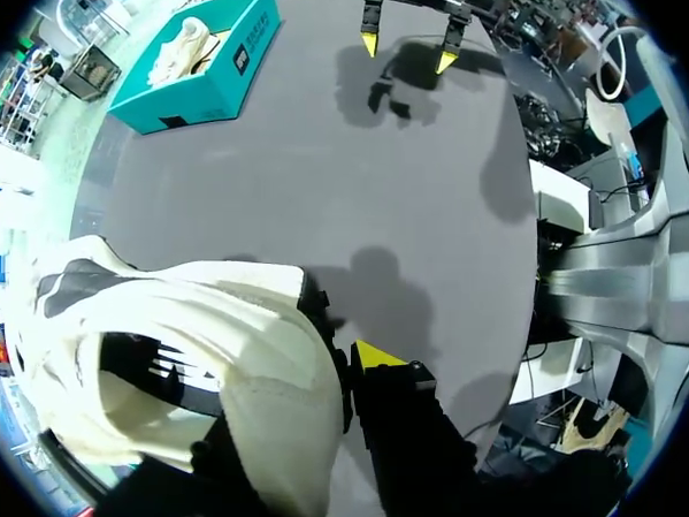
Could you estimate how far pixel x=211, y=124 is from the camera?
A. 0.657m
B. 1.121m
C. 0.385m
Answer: C.
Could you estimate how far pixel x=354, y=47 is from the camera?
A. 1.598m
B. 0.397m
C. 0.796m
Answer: B.
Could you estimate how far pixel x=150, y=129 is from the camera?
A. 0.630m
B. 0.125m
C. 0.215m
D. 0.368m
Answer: D.
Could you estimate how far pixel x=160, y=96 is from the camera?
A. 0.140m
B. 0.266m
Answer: B.
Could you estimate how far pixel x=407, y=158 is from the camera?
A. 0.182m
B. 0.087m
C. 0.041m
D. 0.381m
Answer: D.
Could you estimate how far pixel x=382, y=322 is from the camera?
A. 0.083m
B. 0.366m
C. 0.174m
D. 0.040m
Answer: B.
